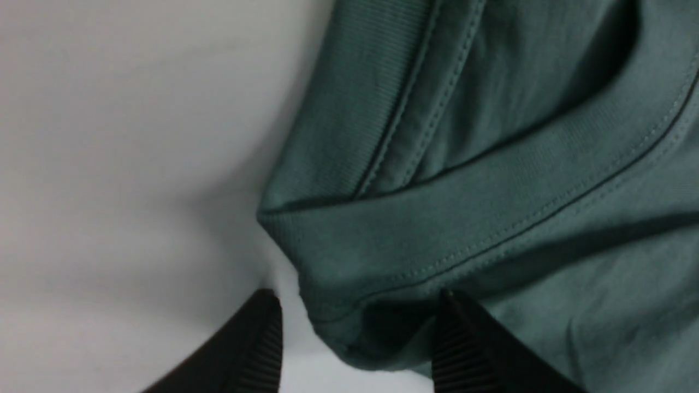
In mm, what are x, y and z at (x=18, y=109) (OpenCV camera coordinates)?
(-61, -17, 91)

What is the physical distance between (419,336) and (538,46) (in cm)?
7.2

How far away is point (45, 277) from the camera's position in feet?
0.334

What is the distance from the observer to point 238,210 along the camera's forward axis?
4.21 inches

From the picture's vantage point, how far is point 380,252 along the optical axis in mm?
113

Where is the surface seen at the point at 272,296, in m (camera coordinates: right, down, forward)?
(-0.018, 0.021, 0.109)

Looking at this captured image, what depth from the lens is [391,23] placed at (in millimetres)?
100

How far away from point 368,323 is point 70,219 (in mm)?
69

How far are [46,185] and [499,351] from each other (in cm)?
9.0

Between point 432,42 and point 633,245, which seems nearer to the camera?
point 432,42

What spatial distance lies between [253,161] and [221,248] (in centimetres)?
2.1

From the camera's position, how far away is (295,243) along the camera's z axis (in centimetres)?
10.7

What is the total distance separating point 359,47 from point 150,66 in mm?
40

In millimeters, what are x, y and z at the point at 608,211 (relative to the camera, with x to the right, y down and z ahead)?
(65, 2, 126)

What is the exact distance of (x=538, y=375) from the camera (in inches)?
3.10

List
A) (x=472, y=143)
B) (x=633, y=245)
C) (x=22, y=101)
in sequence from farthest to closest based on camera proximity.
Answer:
(x=633, y=245), (x=472, y=143), (x=22, y=101)

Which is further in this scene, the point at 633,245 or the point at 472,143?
the point at 633,245

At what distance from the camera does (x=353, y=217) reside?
0.110 m

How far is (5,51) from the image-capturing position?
0.087 m

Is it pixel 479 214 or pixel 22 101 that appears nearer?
pixel 22 101

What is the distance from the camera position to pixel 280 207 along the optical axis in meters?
0.106

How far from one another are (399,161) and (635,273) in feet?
0.257

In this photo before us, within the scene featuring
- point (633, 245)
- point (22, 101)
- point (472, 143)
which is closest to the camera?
point (22, 101)
